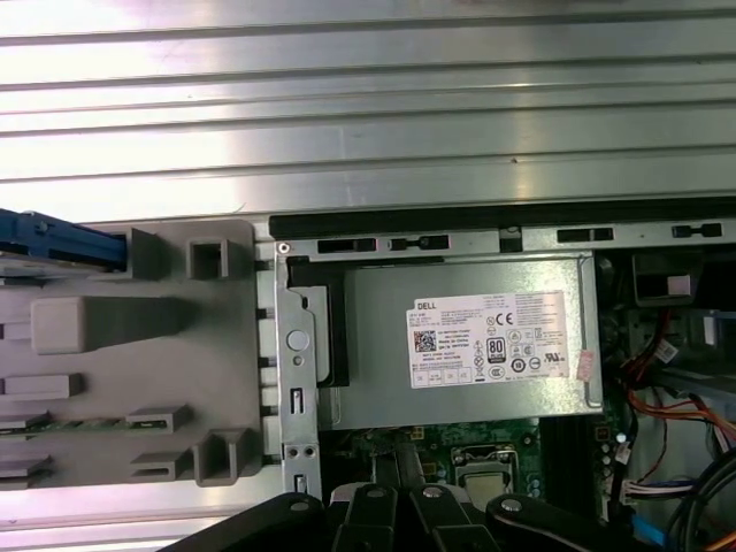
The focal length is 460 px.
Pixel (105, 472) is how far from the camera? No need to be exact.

~14 inches

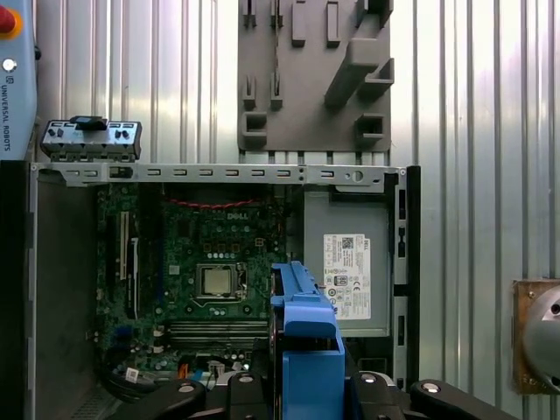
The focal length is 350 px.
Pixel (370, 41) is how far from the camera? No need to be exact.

~13 inches

